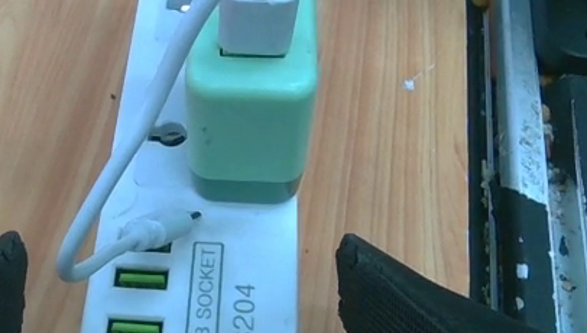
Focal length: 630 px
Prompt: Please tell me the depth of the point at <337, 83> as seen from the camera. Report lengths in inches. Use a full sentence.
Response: From the lens, the point at <337, 83> is about 8.6 inches away.

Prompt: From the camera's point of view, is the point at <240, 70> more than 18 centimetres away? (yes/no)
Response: no

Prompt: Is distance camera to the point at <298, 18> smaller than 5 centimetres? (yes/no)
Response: no

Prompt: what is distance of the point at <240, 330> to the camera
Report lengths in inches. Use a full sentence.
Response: The distance between the lens and the point at <240, 330> is 5.4 inches.

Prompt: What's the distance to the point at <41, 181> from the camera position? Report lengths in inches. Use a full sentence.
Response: Relative to the camera, the point at <41, 181> sits at a depth of 7.3 inches.

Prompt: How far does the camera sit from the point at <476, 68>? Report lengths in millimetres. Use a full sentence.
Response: The estimated depth of the point at <476, 68> from the camera is 234 millimetres.

